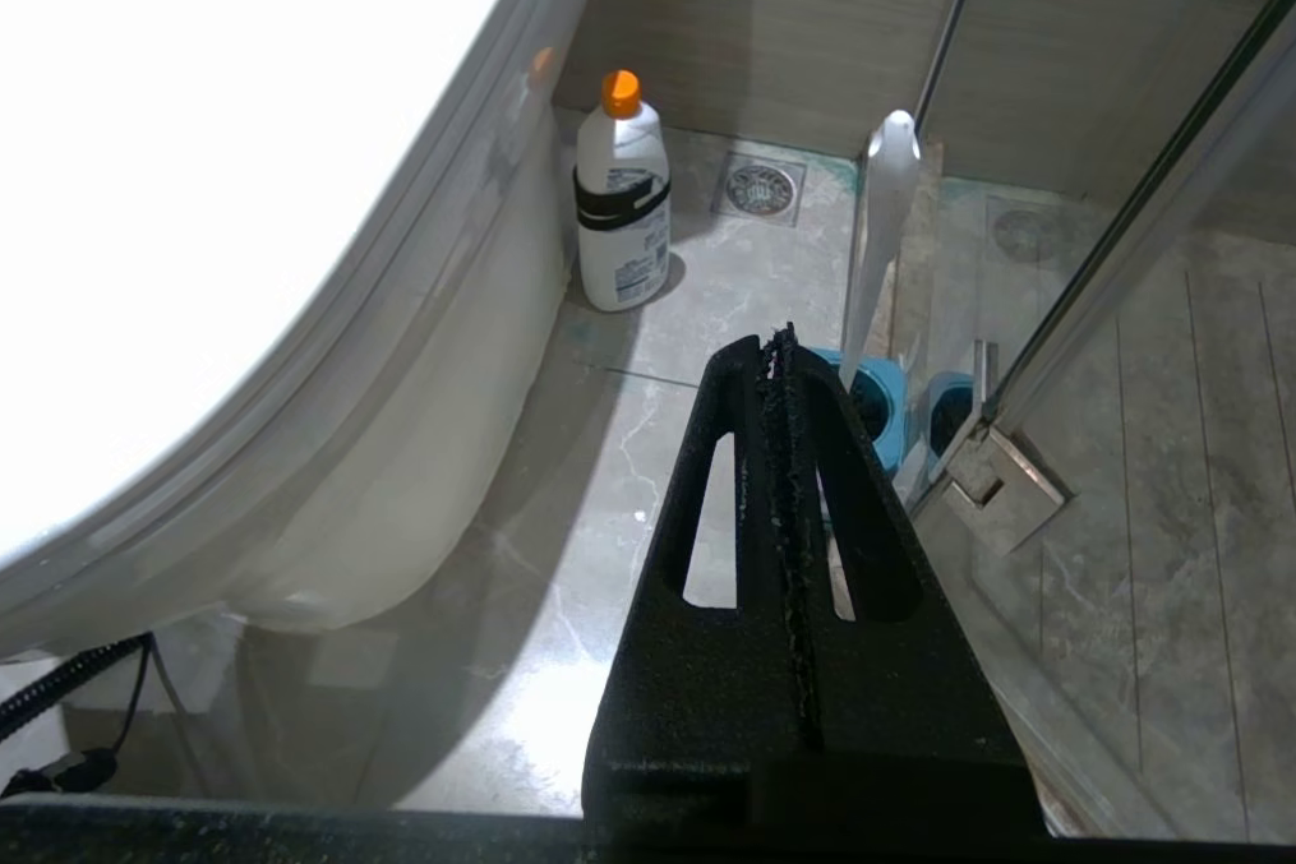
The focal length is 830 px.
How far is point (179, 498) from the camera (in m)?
0.315
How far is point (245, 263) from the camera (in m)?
0.342
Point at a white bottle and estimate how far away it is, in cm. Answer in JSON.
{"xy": [623, 202], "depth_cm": 70.8}
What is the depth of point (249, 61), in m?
0.408
